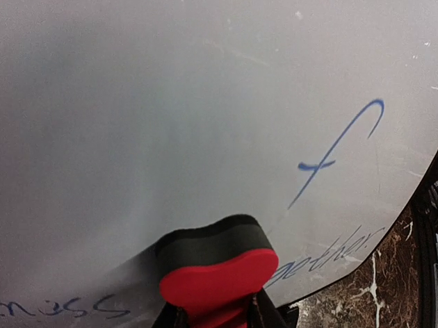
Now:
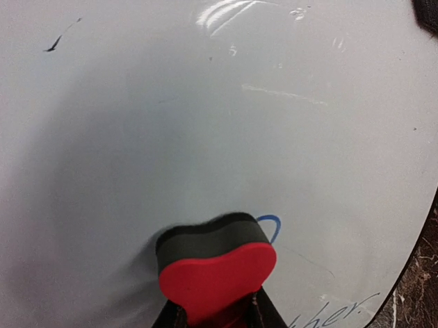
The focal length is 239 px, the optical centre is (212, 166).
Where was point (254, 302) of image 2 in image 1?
on the gripper
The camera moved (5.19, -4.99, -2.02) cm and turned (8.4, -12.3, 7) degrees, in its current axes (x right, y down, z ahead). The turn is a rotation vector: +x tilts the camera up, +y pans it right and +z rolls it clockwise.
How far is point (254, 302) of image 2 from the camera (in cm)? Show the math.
Match in image 1: it moves with the camera, so can't triangulate
Estimated depth ≈ 7.7 cm
